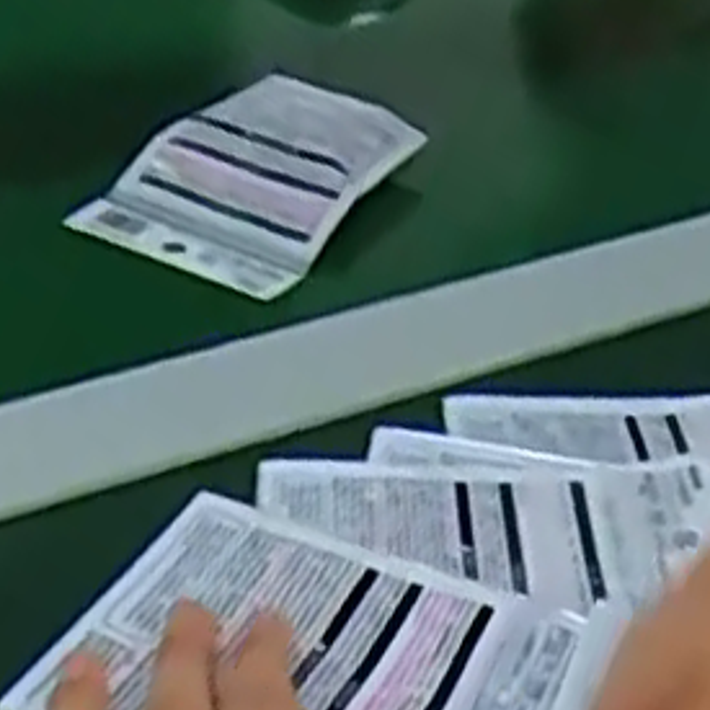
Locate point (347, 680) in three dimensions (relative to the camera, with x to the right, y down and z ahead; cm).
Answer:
(-0.2, 8.6, 40.7)

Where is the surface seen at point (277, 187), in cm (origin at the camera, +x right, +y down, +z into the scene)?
(-3.1, -6.7, 62.5)

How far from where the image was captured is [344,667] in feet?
1.35

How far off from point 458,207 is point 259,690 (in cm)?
77.5

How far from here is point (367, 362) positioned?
1.810 ft

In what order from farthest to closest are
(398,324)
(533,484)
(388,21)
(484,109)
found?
(484,109)
(388,21)
(398,324)
(533,484)

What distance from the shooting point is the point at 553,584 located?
43.4 cm

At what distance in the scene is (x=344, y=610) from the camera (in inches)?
16.92

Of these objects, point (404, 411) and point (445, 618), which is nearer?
point (445, 618)

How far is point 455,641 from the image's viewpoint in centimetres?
41.7

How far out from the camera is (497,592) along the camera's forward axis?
425 millimetres

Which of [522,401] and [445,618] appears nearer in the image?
[445,618]

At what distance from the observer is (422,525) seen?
1.514 ft

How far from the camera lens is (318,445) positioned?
0.49 metres

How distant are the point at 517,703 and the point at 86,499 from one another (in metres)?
0.15

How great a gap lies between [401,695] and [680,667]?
99mm

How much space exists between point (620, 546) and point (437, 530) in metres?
0.06

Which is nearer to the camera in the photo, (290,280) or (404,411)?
(404,411)

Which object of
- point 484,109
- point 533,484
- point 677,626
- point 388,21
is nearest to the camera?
point 677,626

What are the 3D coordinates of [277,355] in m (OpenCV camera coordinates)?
(-0.026, 0.000, 0.531)

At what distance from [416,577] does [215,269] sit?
0.20 m

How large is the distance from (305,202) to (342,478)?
173 millimetres

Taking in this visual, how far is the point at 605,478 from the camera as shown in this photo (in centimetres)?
48.0
